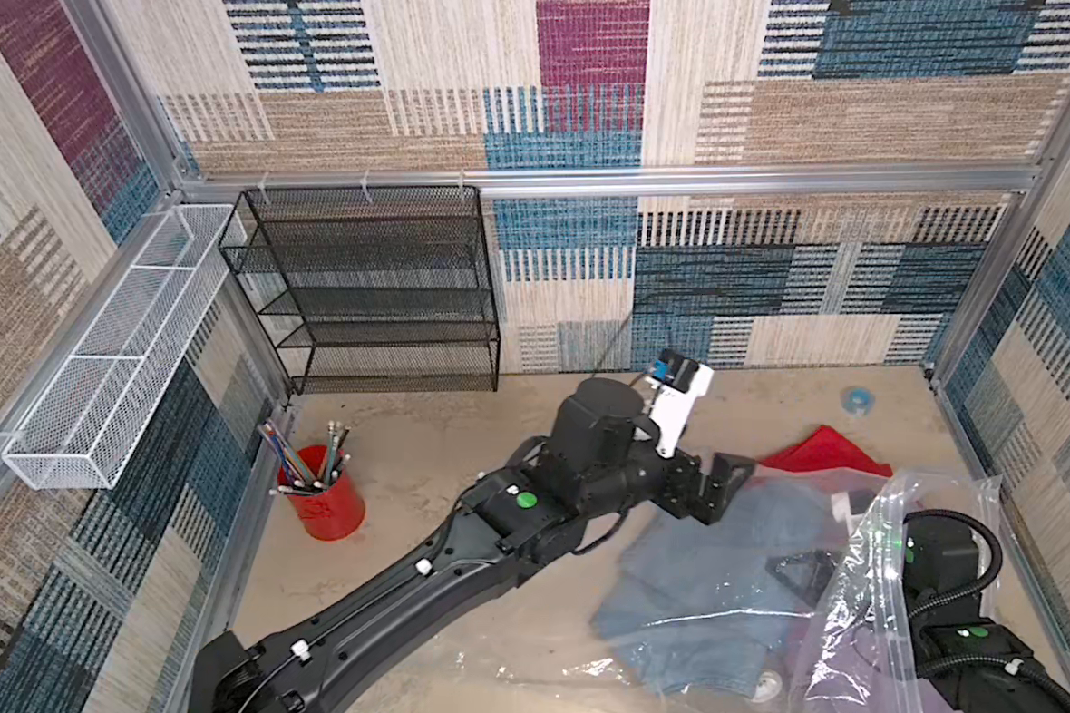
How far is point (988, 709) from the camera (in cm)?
57.2
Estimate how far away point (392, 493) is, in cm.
107.6
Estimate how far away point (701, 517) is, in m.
0.64
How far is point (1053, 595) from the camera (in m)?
0.99
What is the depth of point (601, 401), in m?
0.55
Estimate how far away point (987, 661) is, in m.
0.58
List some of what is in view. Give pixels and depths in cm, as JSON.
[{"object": "blue tape roll", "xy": [858, 400], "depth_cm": 118.8}, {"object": "red pen cup", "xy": [334, 511], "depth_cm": 98.3}, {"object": "pens in cup", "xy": [301, 483], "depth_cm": 89.3}]
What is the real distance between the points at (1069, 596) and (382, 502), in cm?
100.4
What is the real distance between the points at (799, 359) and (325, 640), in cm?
102.5
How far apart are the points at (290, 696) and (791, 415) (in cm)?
95.6
